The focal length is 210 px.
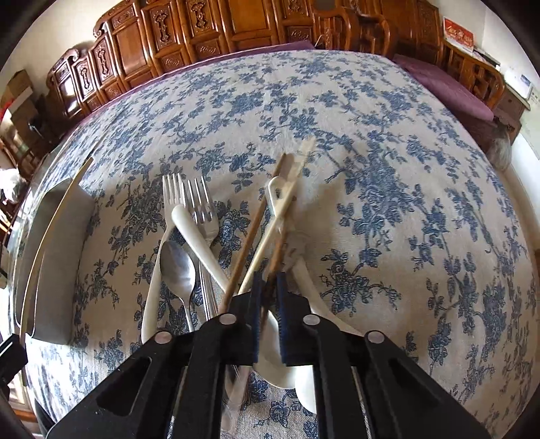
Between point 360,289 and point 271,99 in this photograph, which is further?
point 271,99

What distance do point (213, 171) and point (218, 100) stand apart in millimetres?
161

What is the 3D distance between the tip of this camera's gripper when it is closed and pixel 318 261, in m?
0.04

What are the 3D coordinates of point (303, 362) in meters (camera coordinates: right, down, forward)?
(0.013, 0.050, 0.065)

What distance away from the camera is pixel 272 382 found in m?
0.10

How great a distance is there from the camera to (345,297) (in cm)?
12.7

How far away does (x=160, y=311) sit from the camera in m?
0.14

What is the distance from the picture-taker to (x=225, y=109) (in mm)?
253

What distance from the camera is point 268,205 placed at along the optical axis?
0.541ft

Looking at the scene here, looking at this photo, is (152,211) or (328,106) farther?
(328,106)

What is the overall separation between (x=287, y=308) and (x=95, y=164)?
1.307 feet

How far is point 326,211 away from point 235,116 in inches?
7.02

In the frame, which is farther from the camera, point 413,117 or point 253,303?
point 413,117

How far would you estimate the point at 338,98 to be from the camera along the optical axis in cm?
23.8

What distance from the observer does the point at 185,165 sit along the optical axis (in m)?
0.21

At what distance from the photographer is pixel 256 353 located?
0.218ft

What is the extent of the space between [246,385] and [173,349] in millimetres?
77

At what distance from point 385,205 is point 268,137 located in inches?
5.42

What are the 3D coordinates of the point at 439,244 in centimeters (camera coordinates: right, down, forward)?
(14.2, 1.4, 12.9)

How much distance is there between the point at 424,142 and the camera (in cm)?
18.3

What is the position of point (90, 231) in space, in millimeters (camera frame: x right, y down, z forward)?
(-226, 4, 191)

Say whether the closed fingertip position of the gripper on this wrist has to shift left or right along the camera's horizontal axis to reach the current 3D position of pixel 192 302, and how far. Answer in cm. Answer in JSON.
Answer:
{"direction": "left", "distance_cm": 5.7}

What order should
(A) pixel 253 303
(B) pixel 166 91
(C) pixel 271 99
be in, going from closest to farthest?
(A) pixel 253 303 → (C) pixel 271 99 → (B) pixel 166 91

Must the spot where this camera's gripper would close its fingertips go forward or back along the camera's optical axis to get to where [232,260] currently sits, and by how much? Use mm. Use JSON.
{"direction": "forward", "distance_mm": 21}

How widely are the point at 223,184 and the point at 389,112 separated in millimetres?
237

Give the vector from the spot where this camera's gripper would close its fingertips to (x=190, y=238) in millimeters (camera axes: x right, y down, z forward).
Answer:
(-58, -29, 14)

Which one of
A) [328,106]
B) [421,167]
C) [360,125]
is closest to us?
[421,167]
